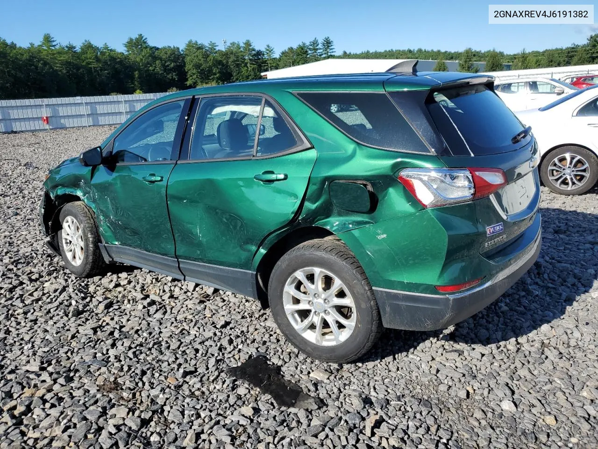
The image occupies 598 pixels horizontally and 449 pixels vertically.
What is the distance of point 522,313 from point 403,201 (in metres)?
1.80

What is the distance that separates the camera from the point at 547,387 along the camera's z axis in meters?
2.89

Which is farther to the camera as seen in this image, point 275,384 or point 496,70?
point 496,70

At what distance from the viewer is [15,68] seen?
60688 mm

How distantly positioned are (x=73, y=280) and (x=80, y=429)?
251cm

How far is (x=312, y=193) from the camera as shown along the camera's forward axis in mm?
2988

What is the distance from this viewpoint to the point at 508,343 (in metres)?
3.38

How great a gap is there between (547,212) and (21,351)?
6.15 m

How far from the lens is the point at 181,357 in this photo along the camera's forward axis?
341cm

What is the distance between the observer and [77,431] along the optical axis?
267 centimetres

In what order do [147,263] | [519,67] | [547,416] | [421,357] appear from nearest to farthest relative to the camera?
[547,416], [421,357], [147,263], [519,67]

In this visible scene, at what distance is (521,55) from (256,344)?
7128 cm

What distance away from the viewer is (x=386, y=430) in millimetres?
2602

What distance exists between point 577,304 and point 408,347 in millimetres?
1568

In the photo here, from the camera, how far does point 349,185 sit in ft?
9.34

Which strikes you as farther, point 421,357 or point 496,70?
point 496,70

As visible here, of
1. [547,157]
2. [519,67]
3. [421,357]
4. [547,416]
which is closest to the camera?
[547,416]

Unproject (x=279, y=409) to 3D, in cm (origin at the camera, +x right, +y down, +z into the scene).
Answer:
(-11, 109, 282)

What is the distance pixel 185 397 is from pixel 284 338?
921 millimetres

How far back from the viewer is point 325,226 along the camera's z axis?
2971mm

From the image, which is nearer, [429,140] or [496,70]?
[429,140]

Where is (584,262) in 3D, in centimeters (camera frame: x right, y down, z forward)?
(279, 37, 469)

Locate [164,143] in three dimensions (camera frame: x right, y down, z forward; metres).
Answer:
(-1.13, -0.68, 4.01)
